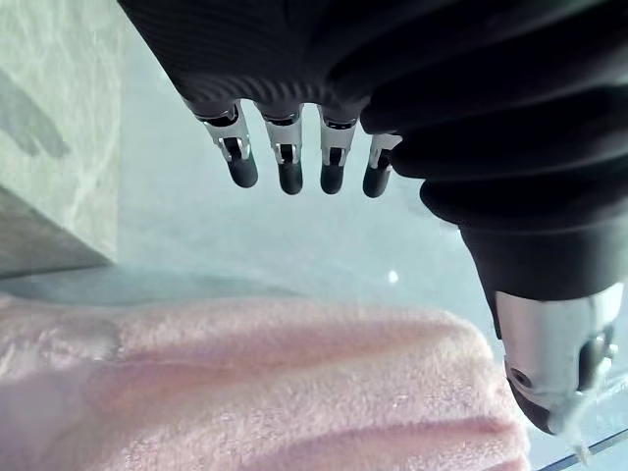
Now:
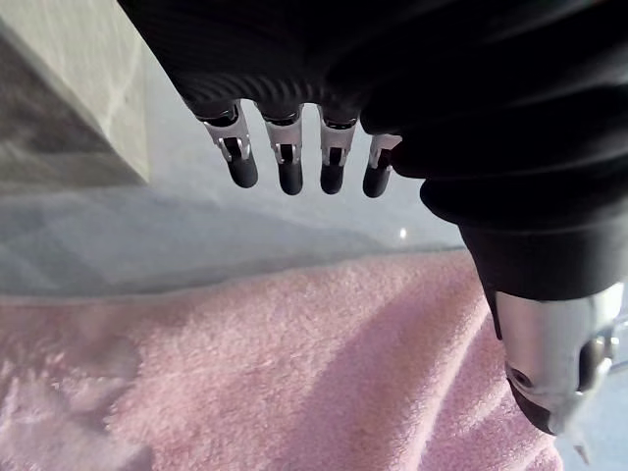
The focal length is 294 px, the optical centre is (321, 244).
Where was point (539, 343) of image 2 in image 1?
on the gripper
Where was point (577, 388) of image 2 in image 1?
on the gripper
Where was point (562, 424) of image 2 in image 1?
on the gripper
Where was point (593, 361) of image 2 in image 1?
on the gripper
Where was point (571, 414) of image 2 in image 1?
on the gripper
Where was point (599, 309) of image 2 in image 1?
on the gripper
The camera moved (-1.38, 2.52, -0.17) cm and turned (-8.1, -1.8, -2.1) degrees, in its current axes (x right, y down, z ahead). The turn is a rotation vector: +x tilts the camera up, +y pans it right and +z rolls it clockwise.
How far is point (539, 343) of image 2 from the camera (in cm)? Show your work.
Same point in image 1: it moves with the camera, so can't triangulate
Estimated depth ≈ 7.3 cm
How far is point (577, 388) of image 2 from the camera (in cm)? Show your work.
Same point in image 1: it moves with the camera, so can't triangulate
Estimated depth ≈ 7.8 cm
